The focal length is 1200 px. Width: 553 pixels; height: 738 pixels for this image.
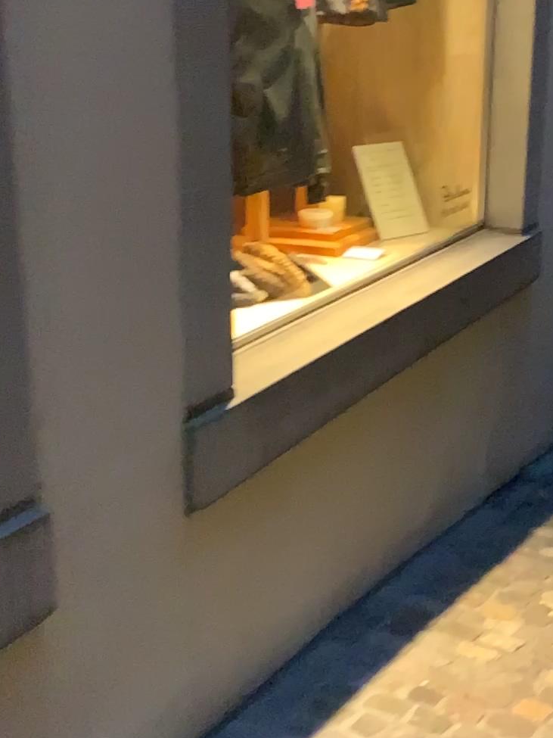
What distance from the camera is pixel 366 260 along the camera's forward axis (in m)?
3.58

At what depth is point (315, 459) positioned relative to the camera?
287 centimetres

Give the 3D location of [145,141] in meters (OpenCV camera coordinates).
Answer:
(-0.22, -0.39, 2.05)

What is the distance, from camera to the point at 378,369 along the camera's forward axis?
306 centimetres

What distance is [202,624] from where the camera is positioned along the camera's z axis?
8.12 ft

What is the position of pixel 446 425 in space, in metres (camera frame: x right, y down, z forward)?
(0.53, 0.18, 3.72)

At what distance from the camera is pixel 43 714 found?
202 cm

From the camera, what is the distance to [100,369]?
2026 millimetres

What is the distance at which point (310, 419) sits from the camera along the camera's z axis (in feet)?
9.04

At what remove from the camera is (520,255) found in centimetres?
411

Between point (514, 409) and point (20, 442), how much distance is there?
9.32 ft

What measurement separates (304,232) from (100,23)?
1.87 meters

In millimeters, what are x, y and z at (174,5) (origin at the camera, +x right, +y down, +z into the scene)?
(-176, -624, 2059)

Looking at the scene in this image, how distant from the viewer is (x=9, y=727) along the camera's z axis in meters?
1.94
